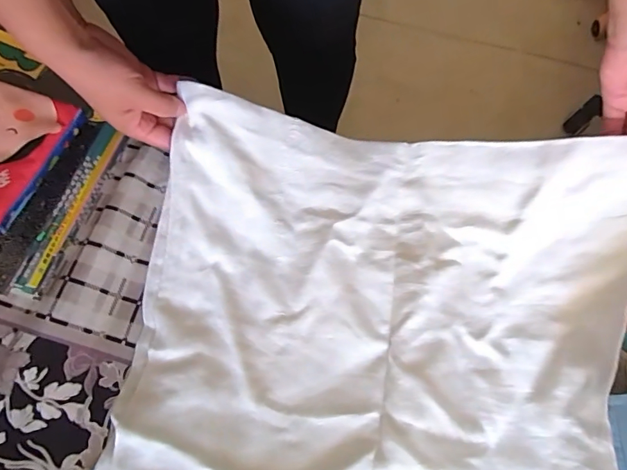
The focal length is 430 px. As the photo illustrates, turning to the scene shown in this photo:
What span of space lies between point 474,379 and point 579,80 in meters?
1.09

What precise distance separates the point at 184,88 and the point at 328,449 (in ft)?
1.15

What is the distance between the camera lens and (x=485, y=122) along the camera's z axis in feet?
3.88

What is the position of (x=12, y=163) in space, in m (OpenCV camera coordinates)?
(-0.274, -0.062, 0.398)

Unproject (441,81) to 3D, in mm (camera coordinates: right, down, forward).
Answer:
(352, -412, 1228)

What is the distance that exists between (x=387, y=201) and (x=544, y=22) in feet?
3.71

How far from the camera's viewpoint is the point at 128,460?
340 mm

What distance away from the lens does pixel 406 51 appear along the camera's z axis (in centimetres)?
126.8

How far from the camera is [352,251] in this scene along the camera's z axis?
413 millimetres

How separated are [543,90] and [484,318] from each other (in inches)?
40.11

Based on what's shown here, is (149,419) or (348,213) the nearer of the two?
(149,419)

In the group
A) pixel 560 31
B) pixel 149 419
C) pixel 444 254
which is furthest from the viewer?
pixel 560 31

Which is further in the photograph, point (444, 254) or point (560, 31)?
point (560, 31)

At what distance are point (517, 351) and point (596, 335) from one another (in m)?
0.06

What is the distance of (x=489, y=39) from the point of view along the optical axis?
1278 millimetres

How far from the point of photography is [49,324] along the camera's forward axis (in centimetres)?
38.8

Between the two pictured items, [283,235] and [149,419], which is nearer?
[149,419]

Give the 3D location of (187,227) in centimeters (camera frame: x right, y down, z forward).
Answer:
(-12.0, -0.4, 41.1)

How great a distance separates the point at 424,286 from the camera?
0.39m

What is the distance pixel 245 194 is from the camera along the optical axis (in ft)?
1.37

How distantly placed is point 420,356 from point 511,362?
0.291ft

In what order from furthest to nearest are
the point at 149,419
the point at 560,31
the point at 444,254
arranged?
the point at 560,31 → the point at 444,254 → the point at 149,419

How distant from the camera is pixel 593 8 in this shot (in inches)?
47.50
